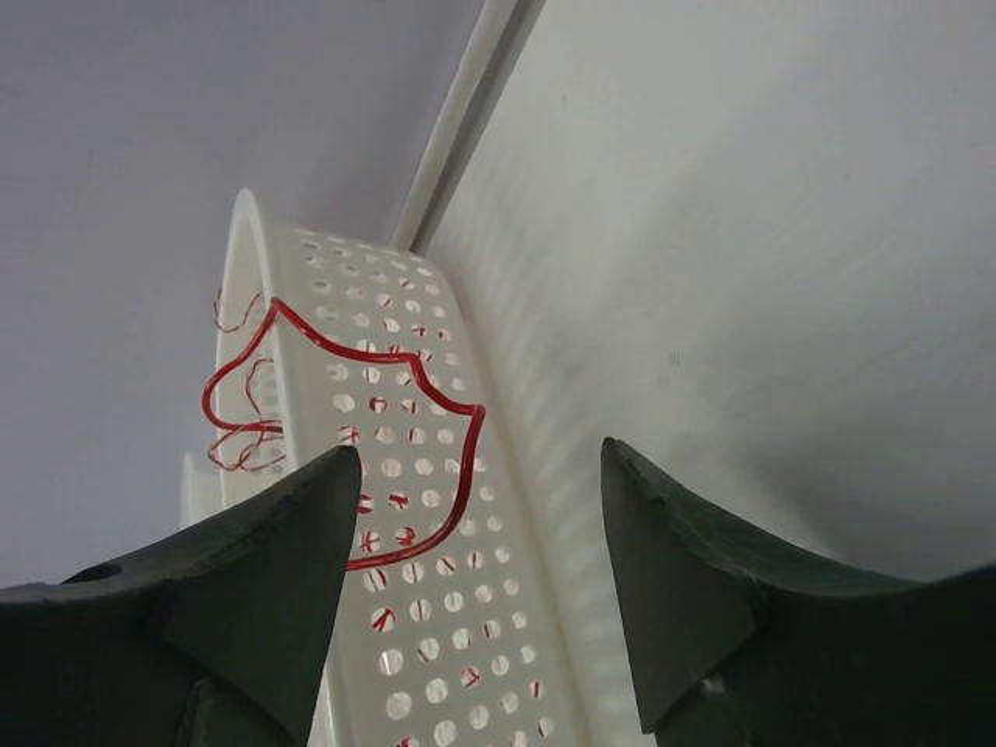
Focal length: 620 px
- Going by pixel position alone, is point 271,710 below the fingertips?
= yes
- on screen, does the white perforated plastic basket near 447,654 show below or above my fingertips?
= below
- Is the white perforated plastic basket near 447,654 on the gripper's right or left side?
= left
